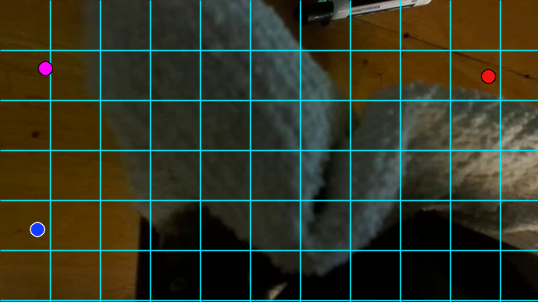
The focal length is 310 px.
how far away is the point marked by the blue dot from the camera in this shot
20.6 cm
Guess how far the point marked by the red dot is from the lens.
29.5 cm
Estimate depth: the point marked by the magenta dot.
20.2 cm
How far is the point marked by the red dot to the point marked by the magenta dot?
36.8 cm
